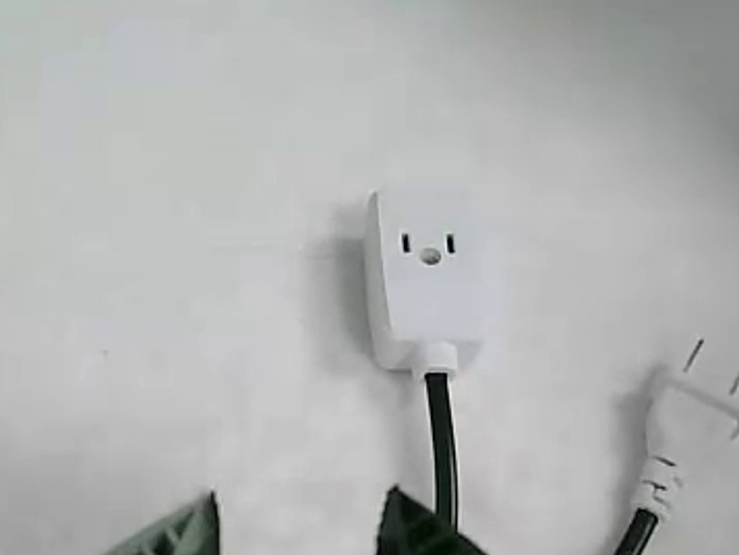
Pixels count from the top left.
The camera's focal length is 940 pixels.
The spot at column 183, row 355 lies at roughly 21.5 centimetres from the camera.
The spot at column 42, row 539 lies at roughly 18.5 centimetres from the camera.
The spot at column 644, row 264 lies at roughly 25.3 centimetres from the camera.
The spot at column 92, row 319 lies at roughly 21.6 centimetres from the camera.
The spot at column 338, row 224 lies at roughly 24.4 centimetres from the camera.
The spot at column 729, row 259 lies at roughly 25.9 centimetres from the camera.
